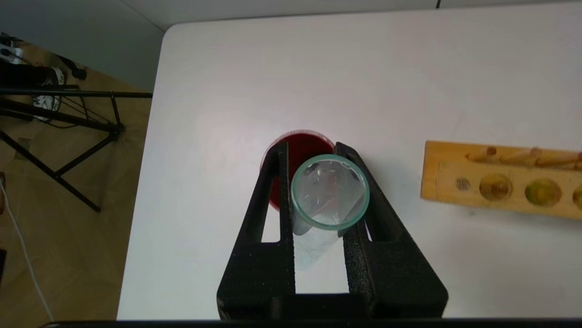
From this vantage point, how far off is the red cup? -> 299 millimetres
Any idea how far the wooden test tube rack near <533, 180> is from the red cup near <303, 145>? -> 191 millimetres
